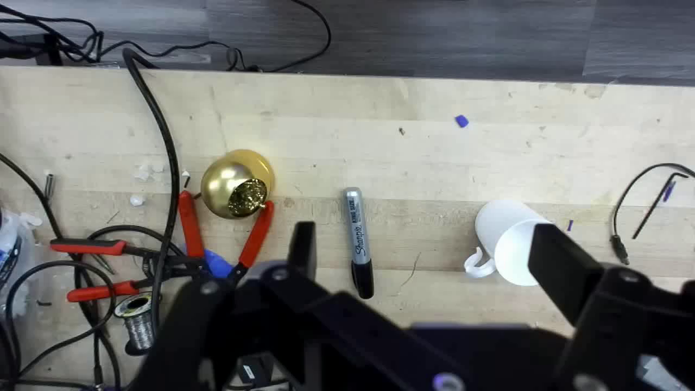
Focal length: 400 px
Q1. Please work out how wide the gold pot is.
(A) 3.7 centimetres
(B) 8.0 centimetres
(C) 5.4 centimetres
(D) 11.9 centimetres
A1. B

